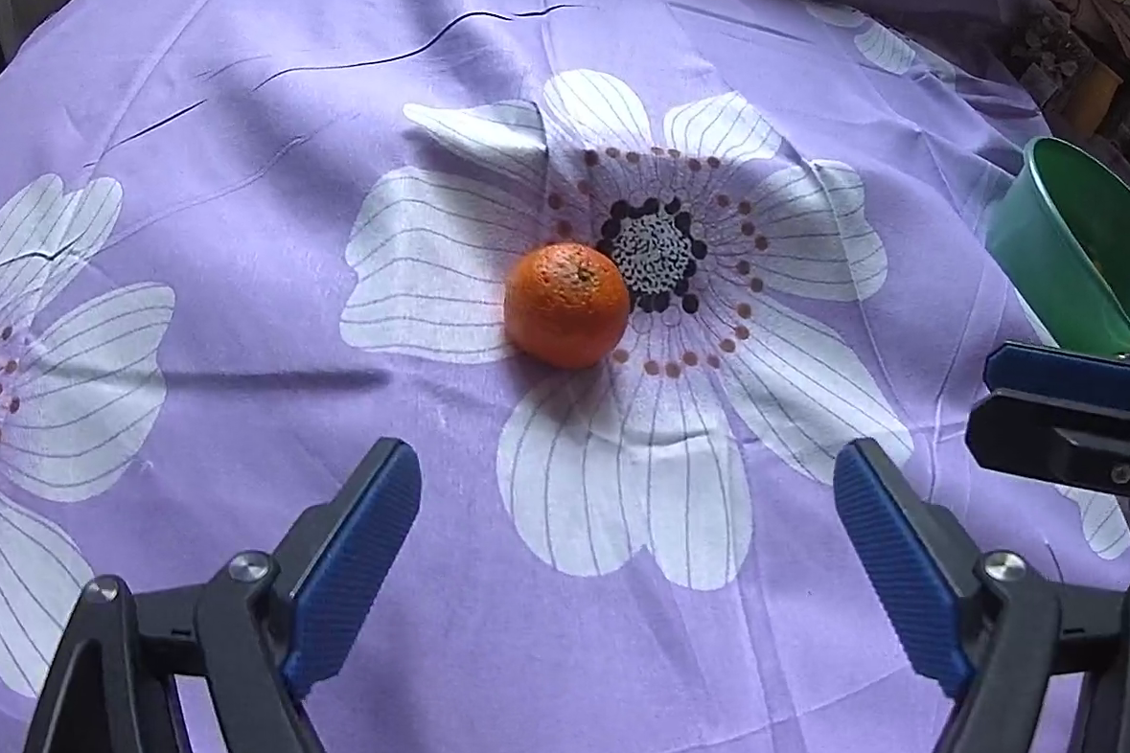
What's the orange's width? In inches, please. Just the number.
1.6
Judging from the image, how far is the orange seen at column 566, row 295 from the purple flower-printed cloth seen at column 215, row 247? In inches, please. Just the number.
5.3
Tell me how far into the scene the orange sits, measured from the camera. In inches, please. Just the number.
7.1
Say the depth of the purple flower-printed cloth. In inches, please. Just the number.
6.9
